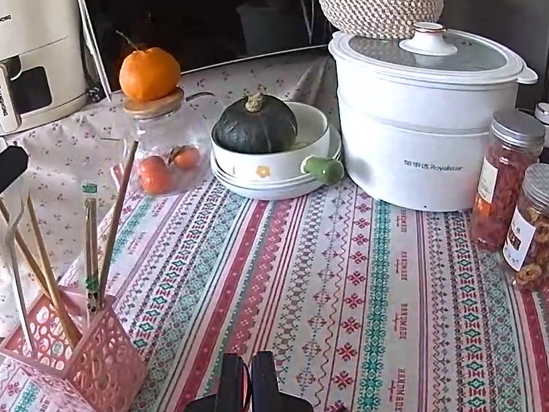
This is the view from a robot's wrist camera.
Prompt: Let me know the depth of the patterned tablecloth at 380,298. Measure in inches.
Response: Estimated at 14.9 in.

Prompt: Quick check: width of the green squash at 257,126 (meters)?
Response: My estimate is 0.101 m.

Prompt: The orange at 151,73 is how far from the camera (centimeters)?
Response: Estimated at 46.5 cm.

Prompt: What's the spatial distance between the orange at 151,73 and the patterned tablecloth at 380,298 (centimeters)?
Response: About 37.9 cm, straight-line.

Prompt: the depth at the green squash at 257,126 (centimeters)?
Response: Roughly 46.4 cm.

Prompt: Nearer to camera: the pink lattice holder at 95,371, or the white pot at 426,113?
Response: The pink lattice holder is the nearer one.

